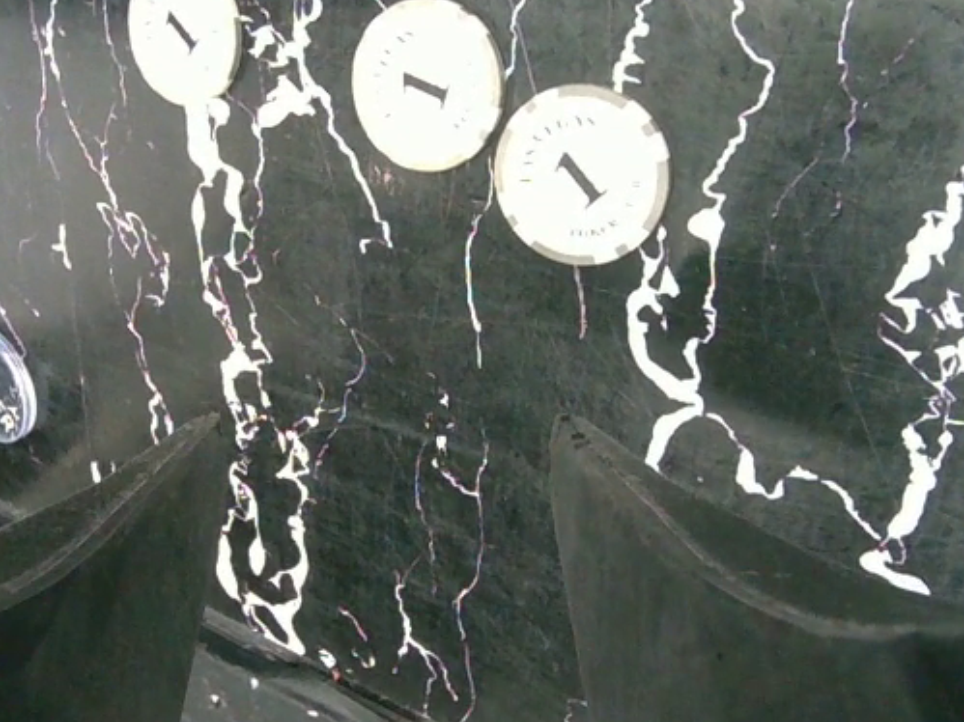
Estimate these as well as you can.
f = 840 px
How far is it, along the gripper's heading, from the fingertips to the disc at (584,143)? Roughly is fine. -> 65 millimetres
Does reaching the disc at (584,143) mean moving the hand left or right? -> Right
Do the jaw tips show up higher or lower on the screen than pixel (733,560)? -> Higher
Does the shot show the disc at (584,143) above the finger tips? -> Yes
